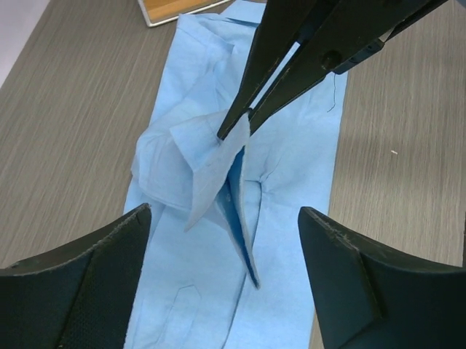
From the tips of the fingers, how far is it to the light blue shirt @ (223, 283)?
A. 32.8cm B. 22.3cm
B. 22.3cm
